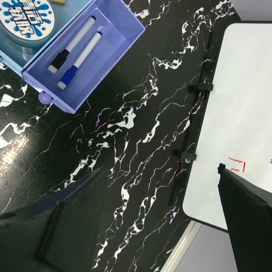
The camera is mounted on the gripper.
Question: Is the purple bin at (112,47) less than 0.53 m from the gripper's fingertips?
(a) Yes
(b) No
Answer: a

